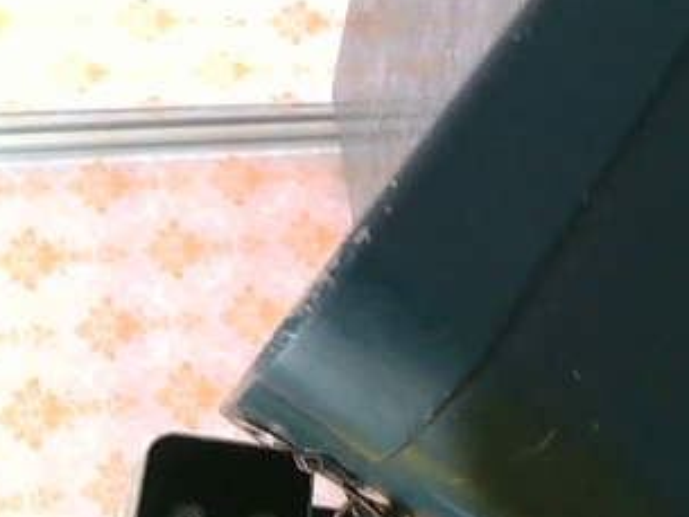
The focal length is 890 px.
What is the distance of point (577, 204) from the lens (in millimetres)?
74

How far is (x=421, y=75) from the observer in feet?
1.772

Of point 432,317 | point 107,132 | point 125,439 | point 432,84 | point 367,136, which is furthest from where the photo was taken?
point 107,132

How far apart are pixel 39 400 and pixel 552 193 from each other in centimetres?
77.9

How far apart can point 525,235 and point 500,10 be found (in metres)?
0.348

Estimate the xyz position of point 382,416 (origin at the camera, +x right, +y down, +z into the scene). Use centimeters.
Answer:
(0.3, 1.3, 7.5)

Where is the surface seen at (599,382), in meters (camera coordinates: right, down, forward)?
(0.021, 0.010, 0.071)

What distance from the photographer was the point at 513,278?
2.82 inches

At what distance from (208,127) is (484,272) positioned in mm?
841

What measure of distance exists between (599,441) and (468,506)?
0.051 ft

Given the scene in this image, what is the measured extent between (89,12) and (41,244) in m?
0.219

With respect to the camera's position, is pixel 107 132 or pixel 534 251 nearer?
pixel 534 251

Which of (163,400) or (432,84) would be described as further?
(163,400)

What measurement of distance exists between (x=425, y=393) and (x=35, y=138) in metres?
0.852

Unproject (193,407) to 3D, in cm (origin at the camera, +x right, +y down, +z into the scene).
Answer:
(-12.9, 13.1, 80.3)

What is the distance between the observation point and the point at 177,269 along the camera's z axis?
854 mm

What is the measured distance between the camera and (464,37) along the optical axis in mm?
453

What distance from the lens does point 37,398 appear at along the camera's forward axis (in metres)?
0.794

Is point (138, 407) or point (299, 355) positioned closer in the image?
point (299, 355)

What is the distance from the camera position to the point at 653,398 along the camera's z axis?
7.2 cm

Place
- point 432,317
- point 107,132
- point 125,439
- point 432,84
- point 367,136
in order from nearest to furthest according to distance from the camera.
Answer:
point 432,317
point 432,84
point 367,136
point 125,439
point 107,132

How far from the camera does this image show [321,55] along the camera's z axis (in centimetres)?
83.3

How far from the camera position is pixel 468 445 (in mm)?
74
